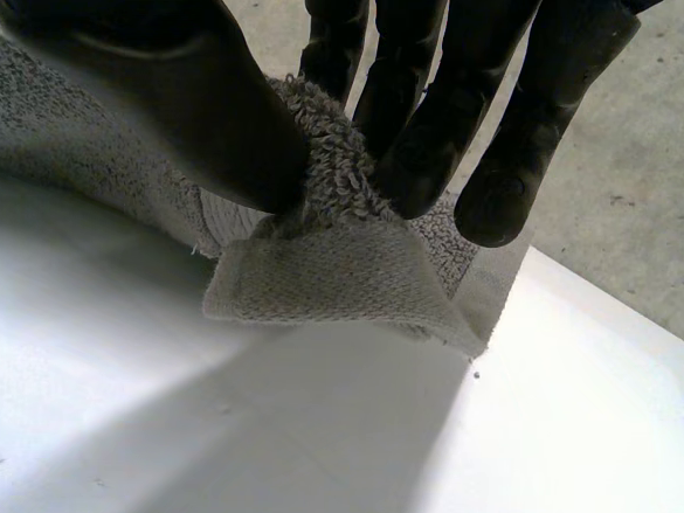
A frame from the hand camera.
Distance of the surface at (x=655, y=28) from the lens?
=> 51.8 centimeters
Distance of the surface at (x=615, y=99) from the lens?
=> 55.0 centimeters
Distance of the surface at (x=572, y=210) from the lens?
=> 59.7 centimeters
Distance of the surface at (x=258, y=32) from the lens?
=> 75.5 centimeters
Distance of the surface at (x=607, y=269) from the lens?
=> 59.2 centimeters
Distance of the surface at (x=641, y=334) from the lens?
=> 50.6 centimeters
